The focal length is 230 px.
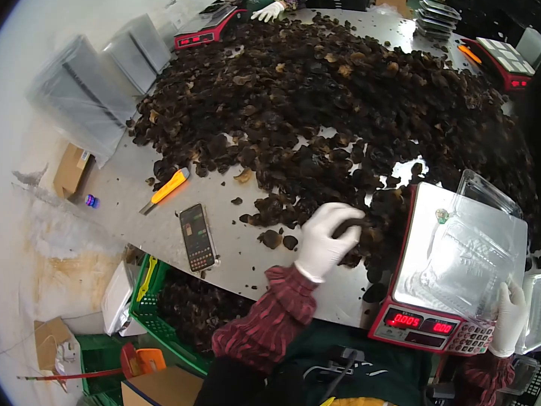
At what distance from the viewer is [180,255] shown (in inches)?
21.74

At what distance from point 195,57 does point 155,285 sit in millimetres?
1051

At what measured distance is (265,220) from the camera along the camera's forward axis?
511mm

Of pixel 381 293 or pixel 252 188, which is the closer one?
pixel 381 293

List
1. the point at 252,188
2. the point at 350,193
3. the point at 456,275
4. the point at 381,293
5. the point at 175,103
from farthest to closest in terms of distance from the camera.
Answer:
the point at 175,103
the point at 252,188
the point at 350,193
the point at 381,293
the point at 456,275

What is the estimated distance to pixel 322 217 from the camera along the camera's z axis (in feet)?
1.088

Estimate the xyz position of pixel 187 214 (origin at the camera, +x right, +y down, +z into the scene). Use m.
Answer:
(-0.217, 0.029, 0.571)

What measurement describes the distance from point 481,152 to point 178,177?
827 millimetres

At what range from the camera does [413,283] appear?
0.302m

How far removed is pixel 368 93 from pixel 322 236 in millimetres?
402

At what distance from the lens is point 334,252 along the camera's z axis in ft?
1.057

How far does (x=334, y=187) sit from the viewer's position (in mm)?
486

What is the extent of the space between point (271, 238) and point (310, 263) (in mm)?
177

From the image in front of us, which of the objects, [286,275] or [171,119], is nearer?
[286,275]

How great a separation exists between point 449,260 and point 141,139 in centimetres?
98.7

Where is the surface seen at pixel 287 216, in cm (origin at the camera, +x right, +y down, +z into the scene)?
(3.7, 2.8, 50.1)

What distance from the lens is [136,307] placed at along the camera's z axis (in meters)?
0.817

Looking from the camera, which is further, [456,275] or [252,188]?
[252,188]

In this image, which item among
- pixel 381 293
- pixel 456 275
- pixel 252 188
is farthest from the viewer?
pixel 252 188

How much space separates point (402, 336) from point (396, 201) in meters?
0.285

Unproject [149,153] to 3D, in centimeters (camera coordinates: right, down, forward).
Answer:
(-43.9, -17.6, 73.5)

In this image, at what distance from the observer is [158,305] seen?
3.039ft

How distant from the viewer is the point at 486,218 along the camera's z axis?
0.953 feet
